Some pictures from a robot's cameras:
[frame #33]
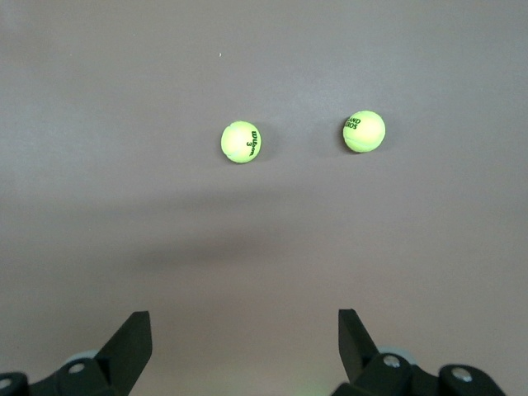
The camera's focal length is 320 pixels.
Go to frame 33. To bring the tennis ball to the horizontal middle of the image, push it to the left.
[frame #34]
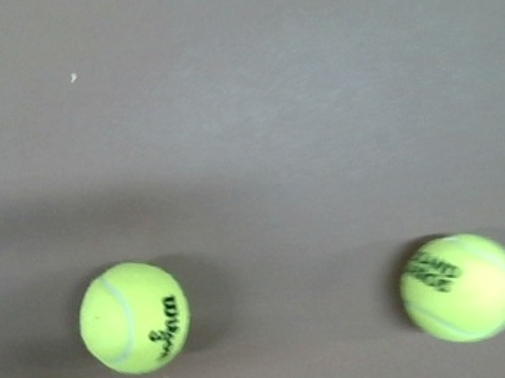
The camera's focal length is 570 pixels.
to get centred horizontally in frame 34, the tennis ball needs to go right.
